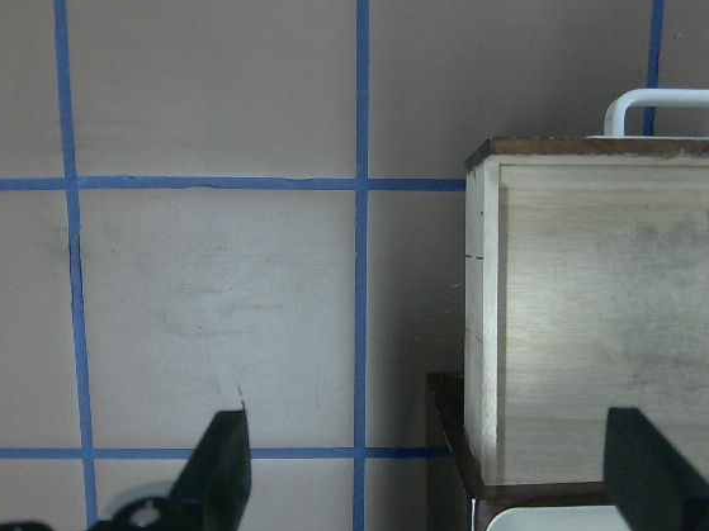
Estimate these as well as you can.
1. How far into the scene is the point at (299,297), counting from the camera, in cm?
Roughly 50.8 cm.
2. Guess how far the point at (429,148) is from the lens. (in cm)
Roughly 48.9 cm.
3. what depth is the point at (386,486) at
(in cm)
Roughly 52.9 cm.
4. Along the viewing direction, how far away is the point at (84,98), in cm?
Roughly 49.0 cm.
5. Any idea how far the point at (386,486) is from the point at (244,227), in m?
Roughly 0.261 m.
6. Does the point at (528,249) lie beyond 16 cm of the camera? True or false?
True.
